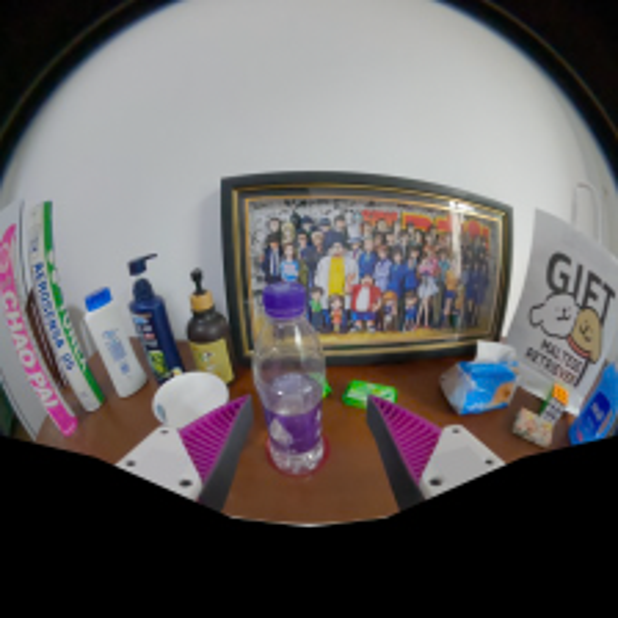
Of the pair the dark pump bottle at [150, 318] and the white cup at [188, 398], the one farther out is the dark pump bottle.
Of the pair the wooden table at [332, 486] and the blue-and-white packet at [486, 382], the one farther out is the blue-and-white packet.
Of the pair the small amber bottle at [208, 337] and the point at [481, 191], the one farther out is the point at [481, 191].
